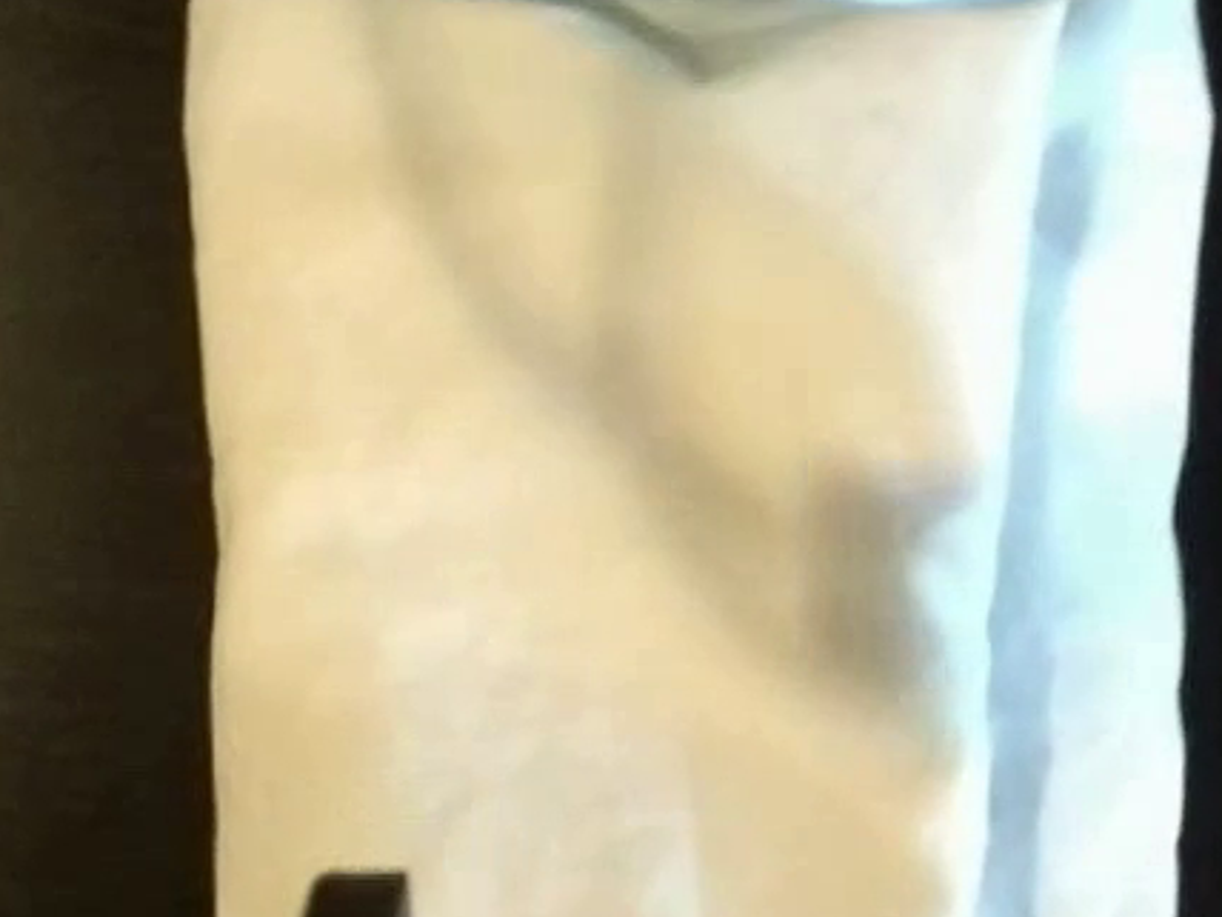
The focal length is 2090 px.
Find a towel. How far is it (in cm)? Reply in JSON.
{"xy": [700, 204], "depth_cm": 29.5}
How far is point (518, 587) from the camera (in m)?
0.312
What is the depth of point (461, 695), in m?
0.316
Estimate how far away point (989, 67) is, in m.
0.279
